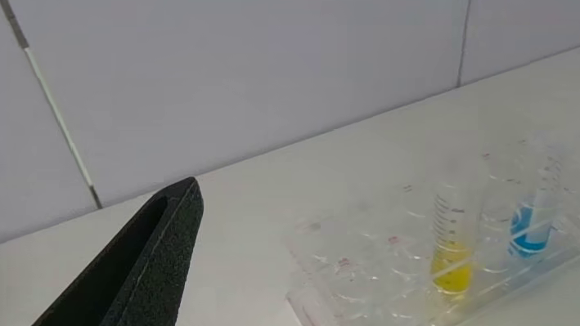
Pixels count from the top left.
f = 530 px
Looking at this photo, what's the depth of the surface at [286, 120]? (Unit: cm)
Looks like 52.8 cm.
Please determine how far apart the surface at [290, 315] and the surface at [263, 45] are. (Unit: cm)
About 23.2 cm.
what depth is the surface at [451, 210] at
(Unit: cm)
It's about 30.4 cm away.
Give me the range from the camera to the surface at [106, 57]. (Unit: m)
Somewhere near 0.428 m.
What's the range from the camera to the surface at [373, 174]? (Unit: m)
Roughly 0.499 m from the viewpoint.
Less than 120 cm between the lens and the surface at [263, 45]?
yes
